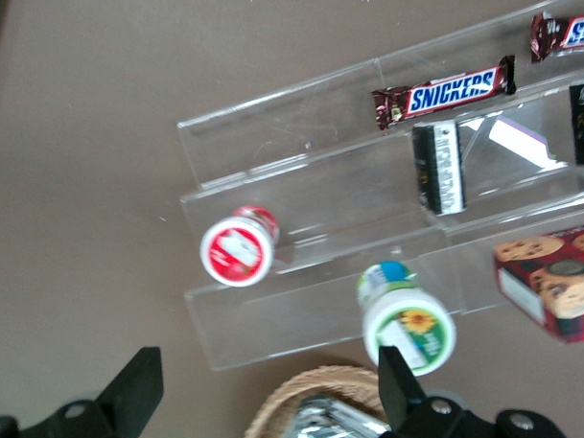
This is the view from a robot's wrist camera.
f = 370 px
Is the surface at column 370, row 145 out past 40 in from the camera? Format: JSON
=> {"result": false}
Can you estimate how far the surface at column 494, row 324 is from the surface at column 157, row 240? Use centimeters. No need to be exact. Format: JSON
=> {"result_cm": 45}
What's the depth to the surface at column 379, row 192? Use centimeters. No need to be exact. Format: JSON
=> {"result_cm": 44}
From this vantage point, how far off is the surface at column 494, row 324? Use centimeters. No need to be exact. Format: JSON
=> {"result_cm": 47}
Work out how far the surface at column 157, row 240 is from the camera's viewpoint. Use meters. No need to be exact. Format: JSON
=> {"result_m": 0.48}
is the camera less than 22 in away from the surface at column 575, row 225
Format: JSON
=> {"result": true}
